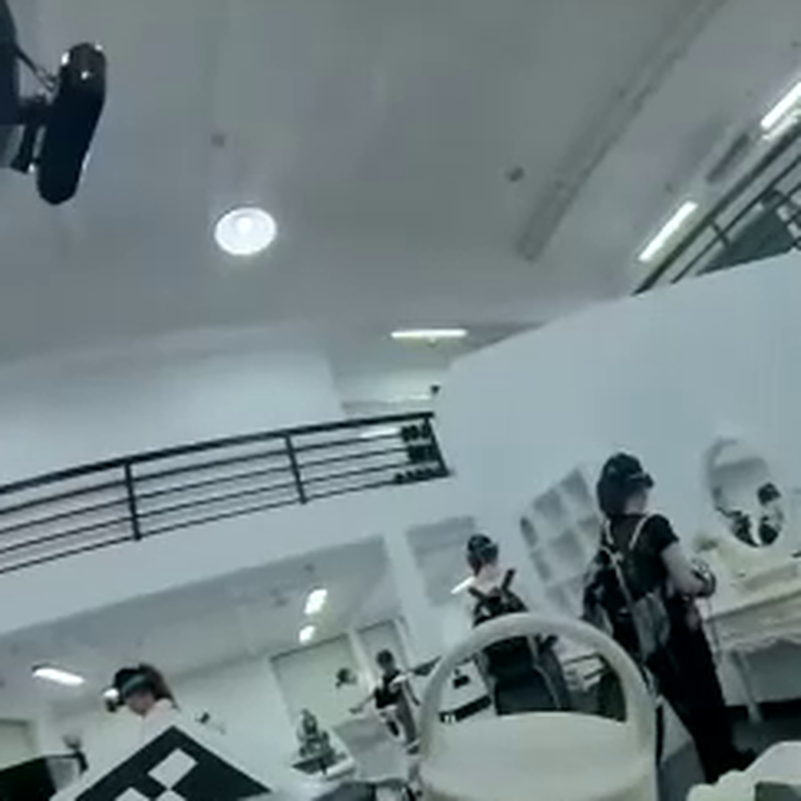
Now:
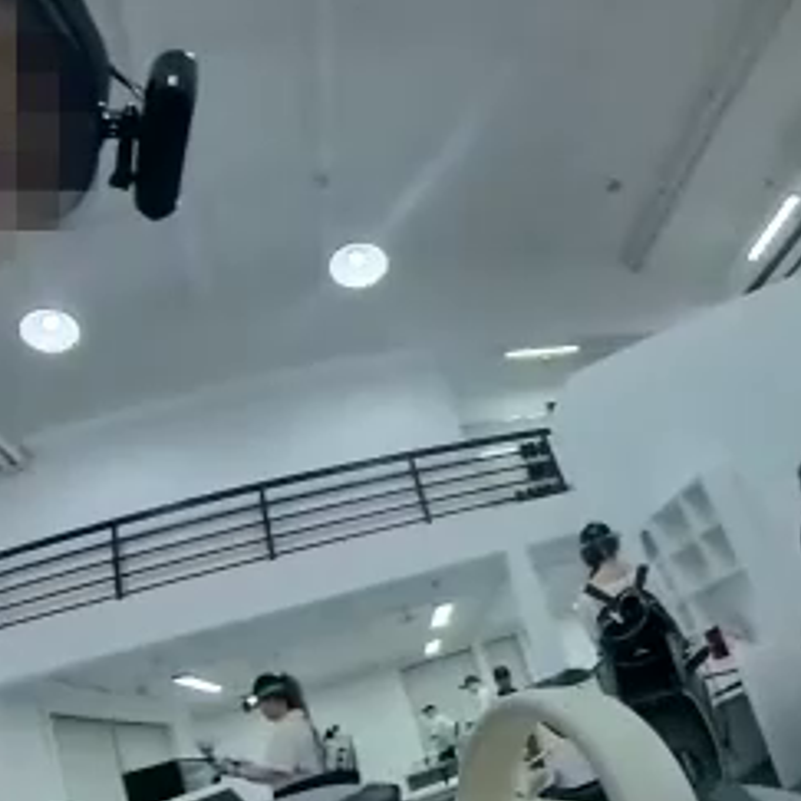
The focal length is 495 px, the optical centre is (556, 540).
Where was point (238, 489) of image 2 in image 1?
[103, 464]
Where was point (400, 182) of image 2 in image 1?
[298, 149]
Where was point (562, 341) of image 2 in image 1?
[449, 324]
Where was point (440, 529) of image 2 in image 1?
[315, 510]
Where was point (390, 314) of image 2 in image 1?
[275, 285]
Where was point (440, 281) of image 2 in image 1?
[328, 254]
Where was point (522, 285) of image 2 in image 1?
[414, 264]
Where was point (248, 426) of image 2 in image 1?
[117, 396]
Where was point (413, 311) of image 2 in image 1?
[299, 283]
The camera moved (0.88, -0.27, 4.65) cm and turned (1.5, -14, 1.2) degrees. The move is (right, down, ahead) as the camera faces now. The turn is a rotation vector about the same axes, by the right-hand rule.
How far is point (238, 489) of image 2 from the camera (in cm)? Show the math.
In image 1: (103, 464)
Lens distortion: too large to triangulate
Depth by eye ≈ 426.1 cm
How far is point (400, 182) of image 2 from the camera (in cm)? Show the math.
In image 1: (298, 149)
Lens distortion: too large to triangulate
Depth by eye ≈ 422.5 cm
